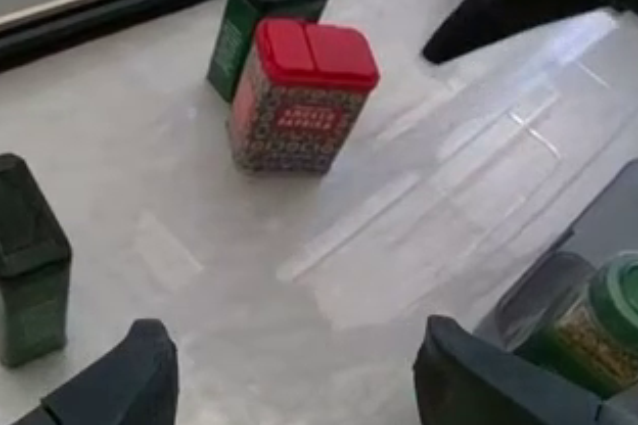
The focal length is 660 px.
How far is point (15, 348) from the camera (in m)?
0.287
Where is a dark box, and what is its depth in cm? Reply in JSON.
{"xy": [15, 250], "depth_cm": 24.7}
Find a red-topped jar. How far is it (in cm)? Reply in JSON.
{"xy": [311, 76], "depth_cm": 35.5}
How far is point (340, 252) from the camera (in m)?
0.391
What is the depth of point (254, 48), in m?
0.368
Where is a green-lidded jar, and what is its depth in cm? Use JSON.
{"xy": [624, 317], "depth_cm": 26.3}
